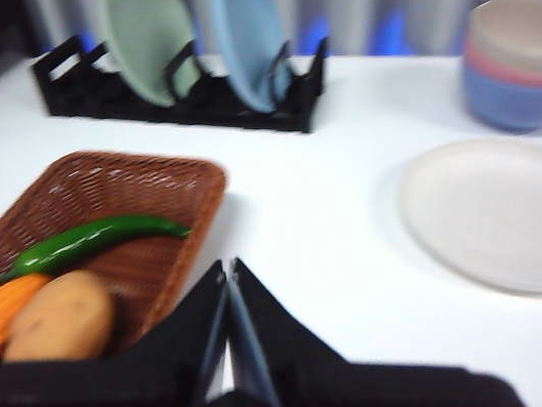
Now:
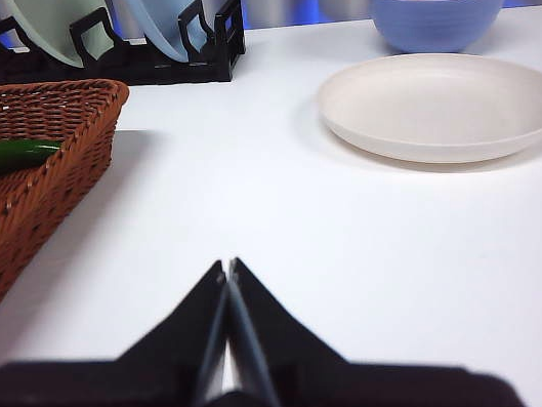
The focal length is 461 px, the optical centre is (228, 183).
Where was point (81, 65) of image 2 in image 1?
[170, 104]
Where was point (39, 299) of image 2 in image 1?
hidden
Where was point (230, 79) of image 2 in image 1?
[310, 129]
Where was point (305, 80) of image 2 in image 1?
[386, 142]
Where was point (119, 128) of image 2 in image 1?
hidden
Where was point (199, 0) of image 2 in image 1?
[286, 42]
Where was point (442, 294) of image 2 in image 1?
out of view
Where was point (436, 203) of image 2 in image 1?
[511, 335]
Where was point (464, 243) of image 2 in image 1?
[532, 389]
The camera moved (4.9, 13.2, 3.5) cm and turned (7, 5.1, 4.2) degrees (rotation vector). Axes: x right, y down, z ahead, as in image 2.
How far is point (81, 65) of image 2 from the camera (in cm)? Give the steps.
Same point in image 1: (170, 104)
Lens distortion: small
With the camera's turn undone = (170, 104) rotated by (-7, -5.1, -4.2) degrees = (125, 166)
Shift in y = 166 - 65 = 101 px
Pixels from centre = 166 - 183 = -17 px
Depth = (focal length · move down - pixels from centre · move ahead) / shift = (461 · 13.2 - (-17) · 3.5) / 101 = (6085.2 - (-59.5)) / 101 = 6144.7 / 101 = 60.8 cm
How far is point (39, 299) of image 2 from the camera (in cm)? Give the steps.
Same point in image 1: hidden, so can't triangulate
Depth by eye ≈ 29.0 cm
